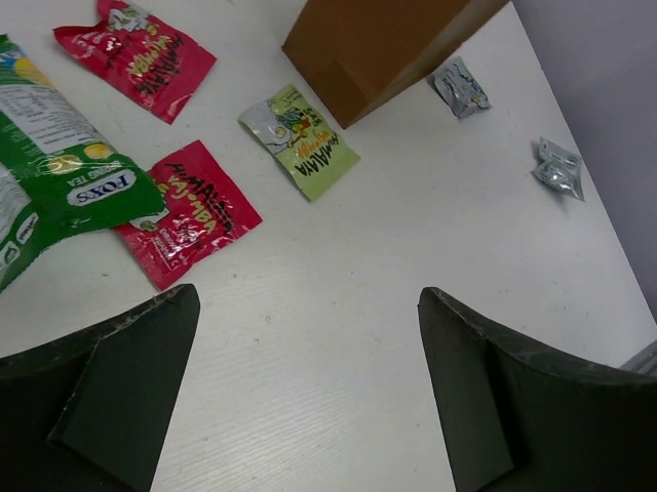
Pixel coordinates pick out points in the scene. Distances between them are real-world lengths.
Q: Give me the direct distance from the spot at pixel (66, 46) to the spot at pixel (438, 296).
A: approx. 34.3 cm
Q: Looking at this photo, what's the depth of the yellow-green packet at (300, 141)?
A: approx. 39.0 cm
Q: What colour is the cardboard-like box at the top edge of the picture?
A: The box is brown.
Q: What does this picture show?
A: A robot's two dark gripper fingers are over a pale surface holding red packets, a yellow-green packet, a green bag, a brown box and two small silvery wrapped items.
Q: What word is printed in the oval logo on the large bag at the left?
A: FOX'S
Q: How long would a straight line from the spot at pixel (93, 372) to the yellow-green packet at (300, 141) be?
A: approx. 33.4 cm
